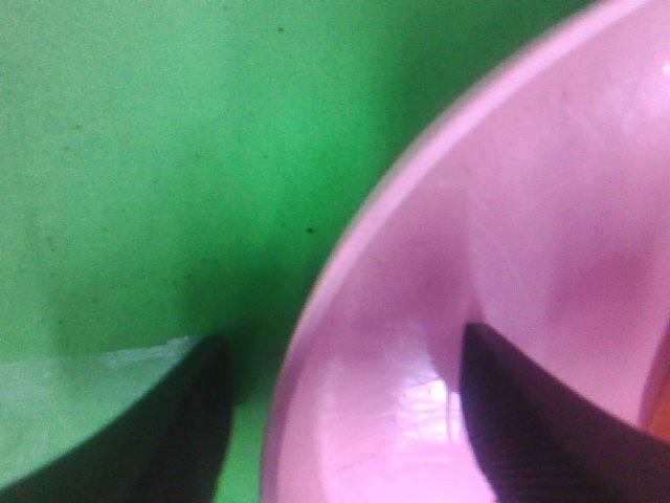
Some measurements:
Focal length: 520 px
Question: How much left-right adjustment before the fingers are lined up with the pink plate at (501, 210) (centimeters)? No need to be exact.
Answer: 3 centimeters right, more or less.

